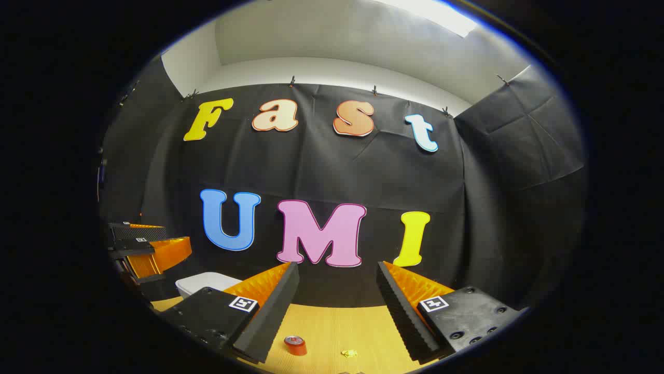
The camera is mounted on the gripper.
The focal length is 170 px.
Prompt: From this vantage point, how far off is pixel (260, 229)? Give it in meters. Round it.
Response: The camera is 0.62 m from pixel (260, 229).

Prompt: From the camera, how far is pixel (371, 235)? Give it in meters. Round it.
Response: About 0.67 m.

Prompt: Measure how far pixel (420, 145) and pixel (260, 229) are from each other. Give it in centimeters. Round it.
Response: Estimated: 92 cm.

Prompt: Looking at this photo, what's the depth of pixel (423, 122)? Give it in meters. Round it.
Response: About 0.85 m from the camera.

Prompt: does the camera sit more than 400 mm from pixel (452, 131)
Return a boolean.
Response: True

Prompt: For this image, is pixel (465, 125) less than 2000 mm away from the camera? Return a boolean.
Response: True

